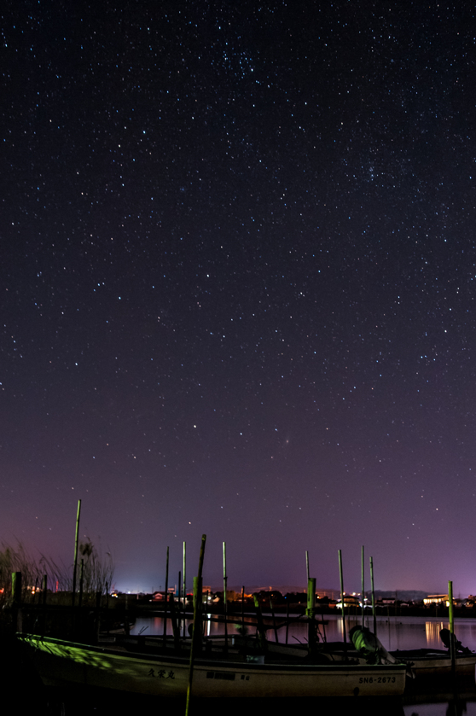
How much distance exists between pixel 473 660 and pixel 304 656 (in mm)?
8569

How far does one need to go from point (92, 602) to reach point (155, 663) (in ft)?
55.9

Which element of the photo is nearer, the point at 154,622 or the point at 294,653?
the point at 294,653

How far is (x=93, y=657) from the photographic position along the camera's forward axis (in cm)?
1640

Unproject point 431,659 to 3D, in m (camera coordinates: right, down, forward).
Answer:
(7.53, 11.78, 24.28)

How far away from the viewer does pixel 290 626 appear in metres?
72.6

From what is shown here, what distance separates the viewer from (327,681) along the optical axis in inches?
723

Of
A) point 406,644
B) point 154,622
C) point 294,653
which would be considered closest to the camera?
point 294,653

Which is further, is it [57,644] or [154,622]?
[154,622]

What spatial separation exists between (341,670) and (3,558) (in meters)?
14.6

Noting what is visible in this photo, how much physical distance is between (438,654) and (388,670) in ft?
23.7

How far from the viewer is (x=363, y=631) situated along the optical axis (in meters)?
21.4

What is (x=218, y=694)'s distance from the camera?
54.5 ft

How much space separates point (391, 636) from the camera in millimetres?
54548

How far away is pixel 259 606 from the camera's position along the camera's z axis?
73.7ft

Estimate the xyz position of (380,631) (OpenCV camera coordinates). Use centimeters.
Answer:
(1430, 2767, 6274)

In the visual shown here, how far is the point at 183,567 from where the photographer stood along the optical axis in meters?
41.1

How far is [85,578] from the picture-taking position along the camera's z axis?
32.0 meters

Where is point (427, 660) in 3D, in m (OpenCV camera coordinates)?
(7.34, 11.71, 24.08)

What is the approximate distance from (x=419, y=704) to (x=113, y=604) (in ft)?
117

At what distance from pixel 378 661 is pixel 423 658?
15.9 feet

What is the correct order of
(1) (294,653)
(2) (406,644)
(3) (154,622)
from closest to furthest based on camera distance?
(1) (294,653)
(2) (406,644)
(3) (154,622)
